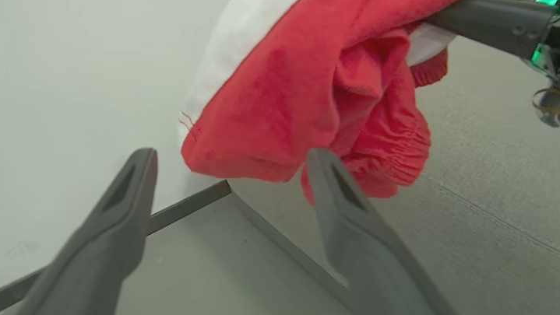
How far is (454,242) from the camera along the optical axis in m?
0.45

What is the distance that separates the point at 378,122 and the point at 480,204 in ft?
0.85

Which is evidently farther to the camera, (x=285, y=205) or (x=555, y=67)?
(x=285, y=205)

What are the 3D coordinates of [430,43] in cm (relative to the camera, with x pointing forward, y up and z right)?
(23.4, 7.0, 9.1)

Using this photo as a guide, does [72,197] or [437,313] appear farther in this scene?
[72,197]

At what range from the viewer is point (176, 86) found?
0.60 meters

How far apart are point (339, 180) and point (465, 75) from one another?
23.25 inches

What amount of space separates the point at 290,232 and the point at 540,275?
12.71 inches

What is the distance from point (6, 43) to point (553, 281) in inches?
24.78

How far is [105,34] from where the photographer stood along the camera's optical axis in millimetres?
474

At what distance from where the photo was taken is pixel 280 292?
2.293ft

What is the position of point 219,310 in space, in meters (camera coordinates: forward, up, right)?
(0.655, -0.248, -0.101)

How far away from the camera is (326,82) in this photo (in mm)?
178

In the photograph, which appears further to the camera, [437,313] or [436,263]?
[436,263]

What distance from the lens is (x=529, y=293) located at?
0.41m

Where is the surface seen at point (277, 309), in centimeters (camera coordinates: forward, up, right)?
(67.3, -24.8, -0.6)

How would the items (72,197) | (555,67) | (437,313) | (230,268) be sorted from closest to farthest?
(437,313) → (555,67) → (72,197) → (230,268)

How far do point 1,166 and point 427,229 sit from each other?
1.755 ft

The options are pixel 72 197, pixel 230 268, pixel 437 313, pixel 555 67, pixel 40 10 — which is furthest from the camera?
pixel 230 268

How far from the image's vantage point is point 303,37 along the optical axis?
6.73 inches

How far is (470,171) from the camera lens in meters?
0.45

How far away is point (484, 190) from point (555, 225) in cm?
6.8

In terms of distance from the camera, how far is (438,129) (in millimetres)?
492
